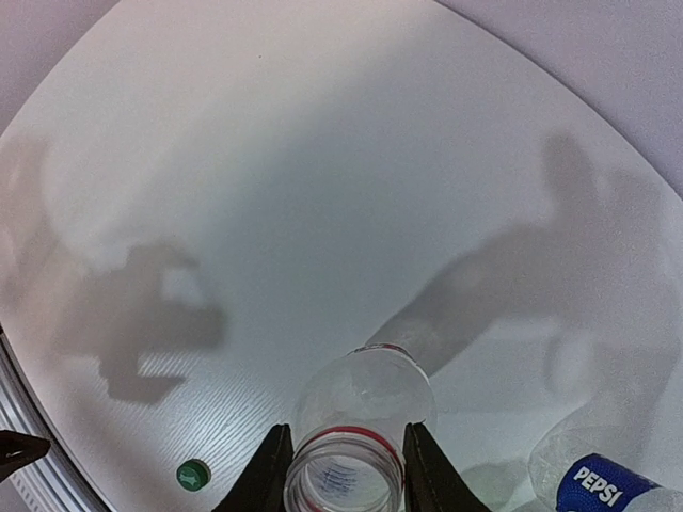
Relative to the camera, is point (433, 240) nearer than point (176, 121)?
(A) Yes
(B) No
A
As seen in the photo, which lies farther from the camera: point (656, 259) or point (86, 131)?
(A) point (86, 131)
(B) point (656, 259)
A
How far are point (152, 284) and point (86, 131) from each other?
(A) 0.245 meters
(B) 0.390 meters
A
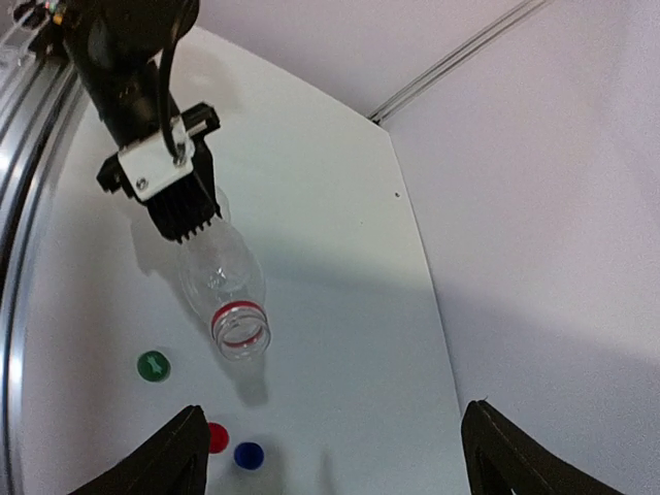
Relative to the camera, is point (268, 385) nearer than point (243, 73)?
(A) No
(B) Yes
B
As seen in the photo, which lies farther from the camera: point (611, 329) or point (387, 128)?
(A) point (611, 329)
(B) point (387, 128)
B
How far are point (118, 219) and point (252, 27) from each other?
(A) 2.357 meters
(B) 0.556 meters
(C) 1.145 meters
B
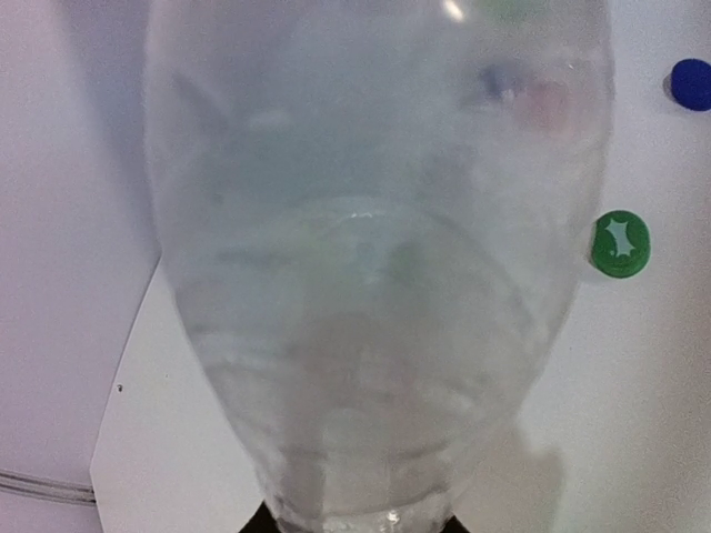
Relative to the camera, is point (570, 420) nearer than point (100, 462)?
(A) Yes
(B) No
A
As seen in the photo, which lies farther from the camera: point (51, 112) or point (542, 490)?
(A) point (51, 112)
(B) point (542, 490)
A
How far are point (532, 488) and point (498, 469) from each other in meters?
0.019 meters.
